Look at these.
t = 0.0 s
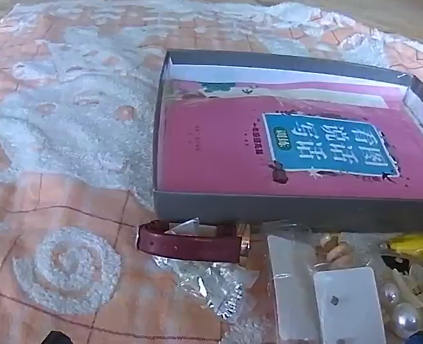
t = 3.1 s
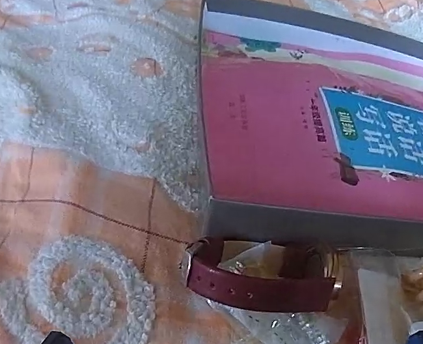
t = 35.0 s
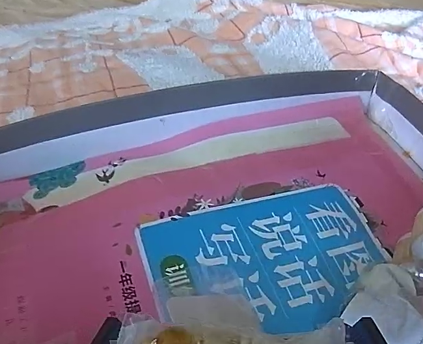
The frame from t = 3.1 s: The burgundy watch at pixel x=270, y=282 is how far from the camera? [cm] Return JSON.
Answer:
{"value_cm": 15.1}
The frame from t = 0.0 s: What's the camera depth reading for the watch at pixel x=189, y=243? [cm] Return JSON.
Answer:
{"value_cm": 22.8}
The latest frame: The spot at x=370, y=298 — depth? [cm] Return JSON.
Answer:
{"value_cm": 15.3}
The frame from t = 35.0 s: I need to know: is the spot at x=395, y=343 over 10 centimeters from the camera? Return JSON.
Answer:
{"value": true}
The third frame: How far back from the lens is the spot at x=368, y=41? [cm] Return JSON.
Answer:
{"value_cm": 39.0}
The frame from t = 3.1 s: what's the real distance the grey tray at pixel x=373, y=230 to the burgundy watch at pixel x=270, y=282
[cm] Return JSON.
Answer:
{"value_cm": 7.4}
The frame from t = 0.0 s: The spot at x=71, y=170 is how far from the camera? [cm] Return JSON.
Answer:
{"value_cm": 31.5}
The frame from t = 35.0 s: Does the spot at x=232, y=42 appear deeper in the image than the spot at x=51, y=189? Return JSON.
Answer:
{"value": true}
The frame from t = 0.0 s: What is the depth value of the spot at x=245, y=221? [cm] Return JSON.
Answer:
{"value_cm": 27.4}
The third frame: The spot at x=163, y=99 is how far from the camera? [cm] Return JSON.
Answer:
{"value_cm": 25.0}
